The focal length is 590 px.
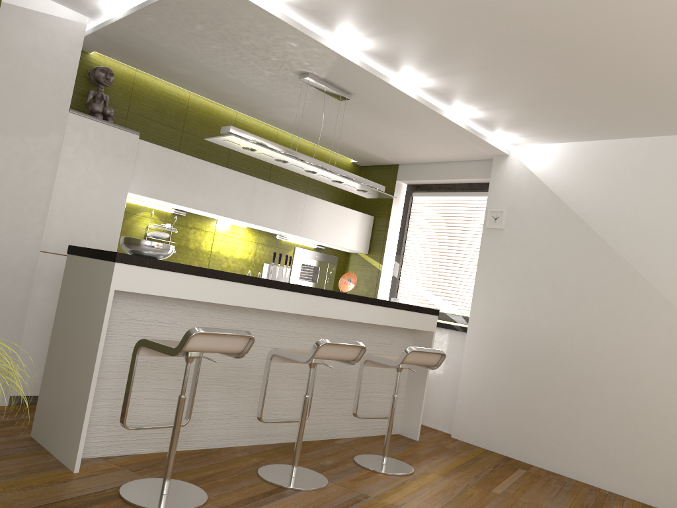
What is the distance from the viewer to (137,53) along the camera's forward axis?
14.7 feet

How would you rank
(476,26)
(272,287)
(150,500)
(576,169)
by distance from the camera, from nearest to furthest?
(150,500) < (476,26) < (272,287) < (576,169)

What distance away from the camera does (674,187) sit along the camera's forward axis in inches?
175

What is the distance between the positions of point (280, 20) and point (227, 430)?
2611mm

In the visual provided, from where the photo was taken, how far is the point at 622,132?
4.65m

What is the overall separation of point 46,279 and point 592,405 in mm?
4180

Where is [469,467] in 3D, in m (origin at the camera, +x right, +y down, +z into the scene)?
(0.98, 1.60, 4.40)

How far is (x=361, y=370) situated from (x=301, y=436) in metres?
0.79

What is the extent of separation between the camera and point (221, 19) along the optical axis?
3633mm

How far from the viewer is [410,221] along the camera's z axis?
6.56m

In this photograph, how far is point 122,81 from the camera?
4845 millimetres

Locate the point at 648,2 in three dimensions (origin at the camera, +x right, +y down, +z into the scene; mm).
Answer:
(1509, -1219, 2849)

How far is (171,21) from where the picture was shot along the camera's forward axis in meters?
3.79

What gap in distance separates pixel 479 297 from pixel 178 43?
3355 millimetres

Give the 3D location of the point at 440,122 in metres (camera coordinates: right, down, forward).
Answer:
(0.85, -1.09, 4.88)

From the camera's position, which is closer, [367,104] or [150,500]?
[150,500]

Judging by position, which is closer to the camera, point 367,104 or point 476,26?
point 476,26

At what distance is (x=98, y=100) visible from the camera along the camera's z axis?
15.0 ft

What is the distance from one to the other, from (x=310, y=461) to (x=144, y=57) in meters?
3.24

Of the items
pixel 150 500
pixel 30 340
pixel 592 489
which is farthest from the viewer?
pixel 592 489

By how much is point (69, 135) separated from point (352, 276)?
241 centimetres

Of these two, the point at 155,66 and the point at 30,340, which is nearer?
the point at 30,340

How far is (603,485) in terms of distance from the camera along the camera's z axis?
4.44 metres
